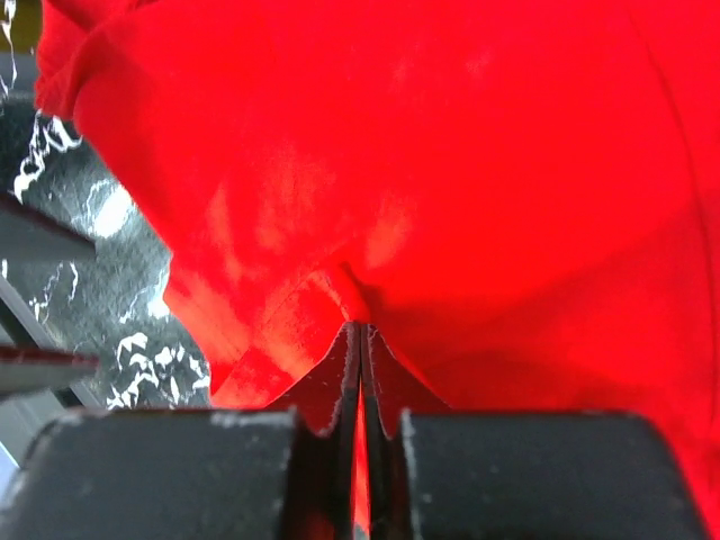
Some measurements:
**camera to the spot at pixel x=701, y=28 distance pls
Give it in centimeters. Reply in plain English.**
The z-distance from the camera to the spot at pixel x=701, y=28 is 9.7 cm.

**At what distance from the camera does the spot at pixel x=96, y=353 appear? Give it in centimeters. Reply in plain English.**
In camera coordinates, the spot at pixel x=96, y=353 has a depth of 26.7 cm.

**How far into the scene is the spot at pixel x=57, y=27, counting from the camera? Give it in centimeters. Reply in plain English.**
In this image, the depth of the spot at pixel x=57, y=27 is roughly 17.2 cm.

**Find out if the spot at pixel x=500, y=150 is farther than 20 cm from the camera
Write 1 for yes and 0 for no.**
0

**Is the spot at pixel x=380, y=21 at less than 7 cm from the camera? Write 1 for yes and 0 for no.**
0

